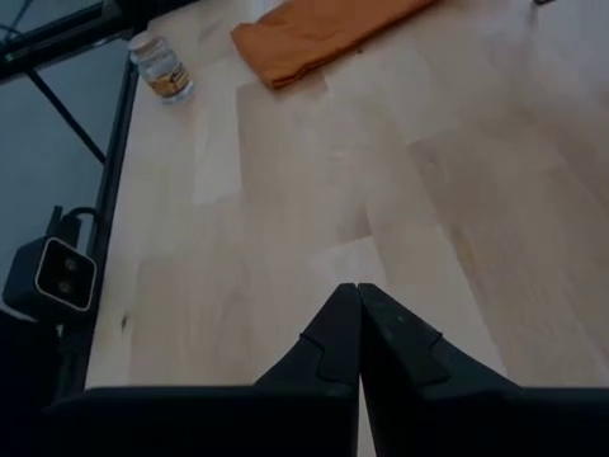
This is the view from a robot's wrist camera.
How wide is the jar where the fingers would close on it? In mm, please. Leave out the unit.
39
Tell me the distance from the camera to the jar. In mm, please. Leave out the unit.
398
